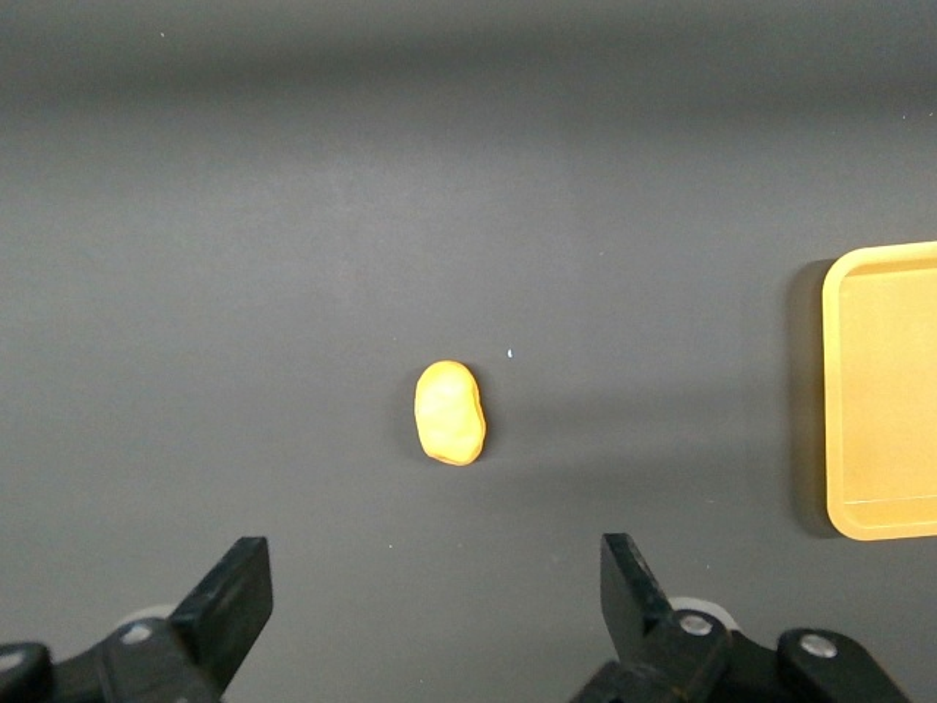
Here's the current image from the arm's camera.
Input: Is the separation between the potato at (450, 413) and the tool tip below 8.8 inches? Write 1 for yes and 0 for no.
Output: 0
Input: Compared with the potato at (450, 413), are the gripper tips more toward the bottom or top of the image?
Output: bottom
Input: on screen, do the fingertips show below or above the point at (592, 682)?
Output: above
